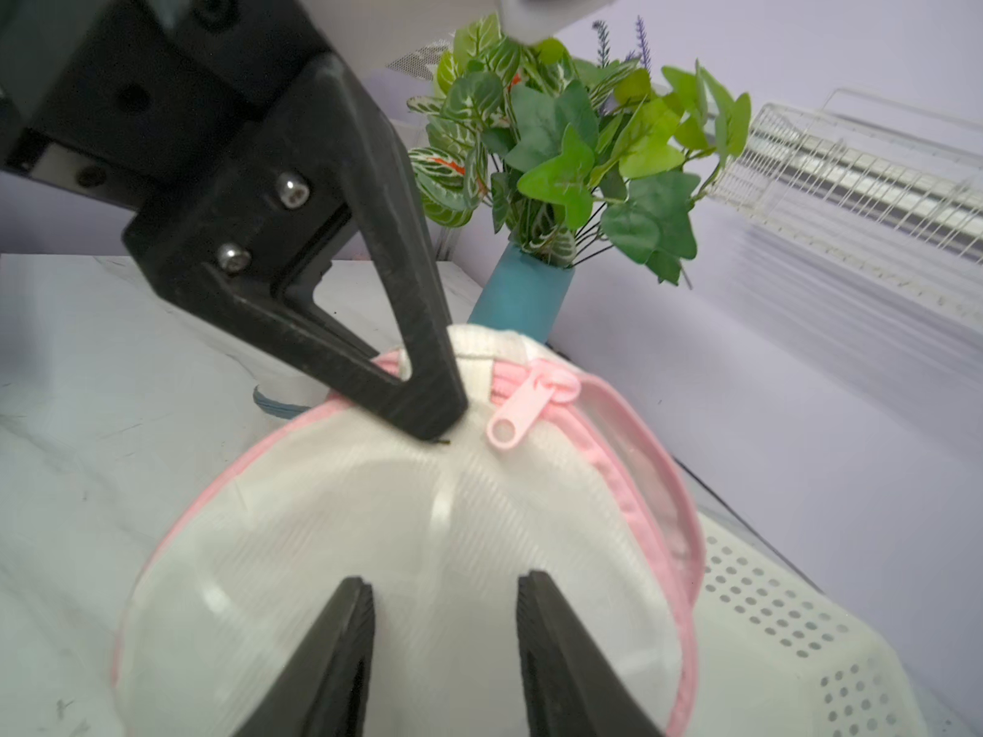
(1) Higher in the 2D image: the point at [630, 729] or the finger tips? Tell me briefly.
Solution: The finger tips are higher in the 2D image.
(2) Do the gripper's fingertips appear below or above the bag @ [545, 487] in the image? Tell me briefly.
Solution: In the image, the gripper's fingertips are below the bag @ [545, 487].
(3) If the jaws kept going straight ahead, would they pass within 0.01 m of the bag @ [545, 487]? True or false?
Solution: false
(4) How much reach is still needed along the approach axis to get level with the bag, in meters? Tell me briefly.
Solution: 0.013 m forward.
